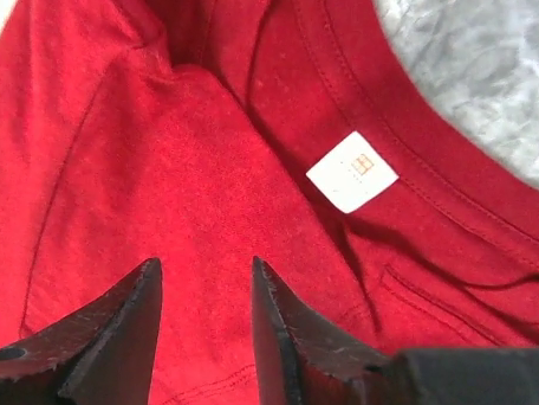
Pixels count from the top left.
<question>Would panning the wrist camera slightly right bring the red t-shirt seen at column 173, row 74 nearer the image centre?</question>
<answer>no</answer>
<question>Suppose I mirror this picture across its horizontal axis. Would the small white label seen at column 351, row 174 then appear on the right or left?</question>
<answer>right</answer>
